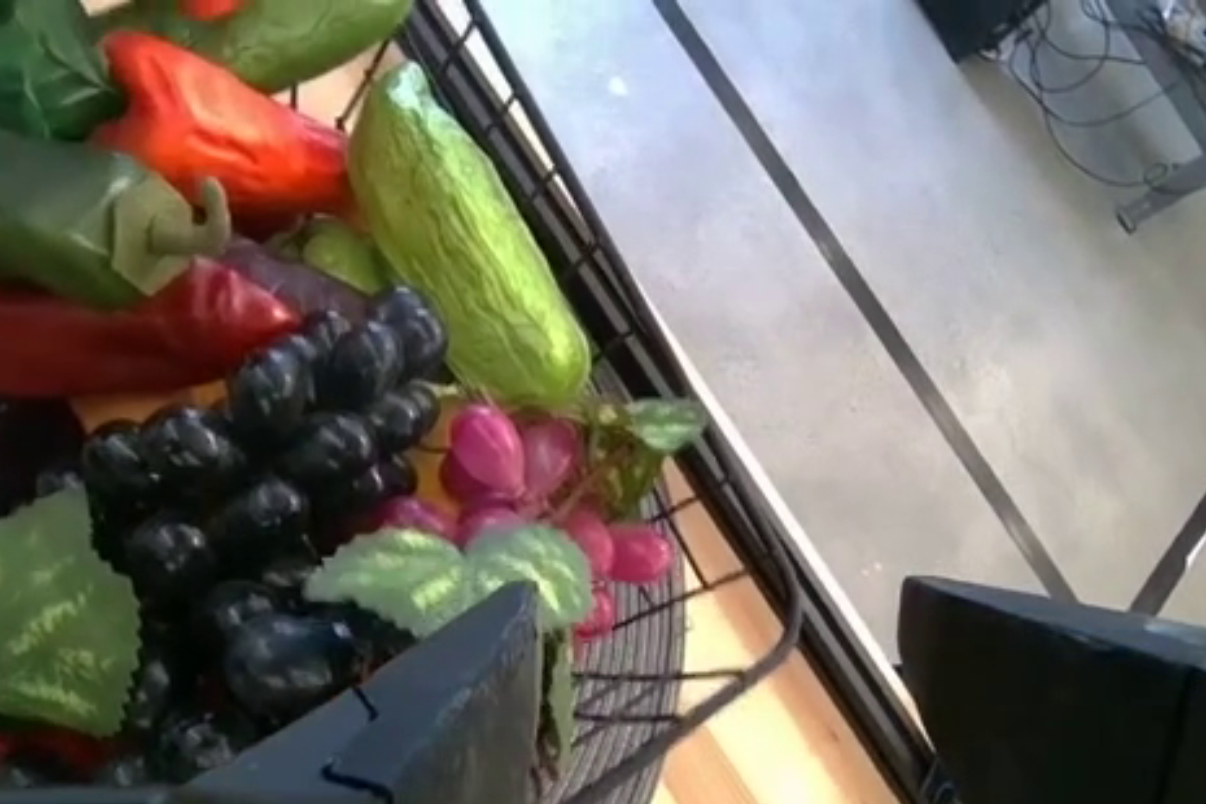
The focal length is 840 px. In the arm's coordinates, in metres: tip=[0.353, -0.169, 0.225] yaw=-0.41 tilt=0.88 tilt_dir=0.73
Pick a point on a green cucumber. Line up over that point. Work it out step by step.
Green cucumber: at (462, 234)
Spot straight below the gripper: (384, 758)
Error right in the image ~ -0.018 m (measured parallel to the ground, though from here the point appears right of the landing spot)
Error up in the image ~ 0.141 m
Image right, in the arm's axes = (cos(yaw), sin(yaw)) = (cos(-0.41), sin(-0.41)) = (0.917, -0.399)
Image up, in the arm's axes = (-sin(yaw), cos(yaw)) = (0.399, 0.917)
Move = error right * image right + error up * image up = -0.018 * (0.917, -0.399) + 0.141 * (0.399, 0.917) = (0.040, 0.136) m
New position = tip + move = (0.353, -0.169) + (0.040, 0.136) = (0.393, -0.033) m
Length of the move = sqrt(0.040**2 + 0.136**2) = 0.142 m
Lined up already (within 0.02 m)? 0.142 >= 0.02, so no
